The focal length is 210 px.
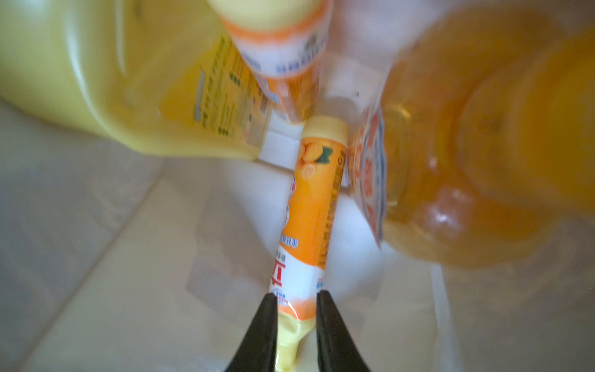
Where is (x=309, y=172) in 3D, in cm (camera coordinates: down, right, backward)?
(-1.1, 1.3, -20.7)

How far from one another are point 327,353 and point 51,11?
128 mm

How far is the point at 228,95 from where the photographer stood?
0.14 m

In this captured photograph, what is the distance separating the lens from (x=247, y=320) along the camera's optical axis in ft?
0.77

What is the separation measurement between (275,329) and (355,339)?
0.17 m

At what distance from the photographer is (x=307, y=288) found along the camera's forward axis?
0.20 metres

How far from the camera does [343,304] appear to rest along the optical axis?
9.97 inches

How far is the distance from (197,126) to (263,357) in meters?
0.11

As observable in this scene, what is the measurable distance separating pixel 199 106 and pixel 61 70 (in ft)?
0.17

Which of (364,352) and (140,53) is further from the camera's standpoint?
(364,352)

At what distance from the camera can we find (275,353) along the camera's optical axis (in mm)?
142

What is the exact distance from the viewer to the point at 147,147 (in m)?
0.09

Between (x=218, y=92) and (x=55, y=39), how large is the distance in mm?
70

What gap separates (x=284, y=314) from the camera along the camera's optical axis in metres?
0.20

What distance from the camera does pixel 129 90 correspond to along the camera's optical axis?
74mm

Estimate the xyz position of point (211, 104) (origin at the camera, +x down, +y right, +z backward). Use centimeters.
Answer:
(-4.4, -5.0, -12.3)

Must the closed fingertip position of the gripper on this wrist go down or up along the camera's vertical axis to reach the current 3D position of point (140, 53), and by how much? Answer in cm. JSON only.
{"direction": "up", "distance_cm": 9.4}

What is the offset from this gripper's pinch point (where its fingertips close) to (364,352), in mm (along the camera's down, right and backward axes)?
(133, 80, -148)

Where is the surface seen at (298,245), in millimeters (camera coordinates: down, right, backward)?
(55, 2, -202)

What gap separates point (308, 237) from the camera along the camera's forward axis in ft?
0.66

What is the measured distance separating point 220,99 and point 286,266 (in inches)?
5.89
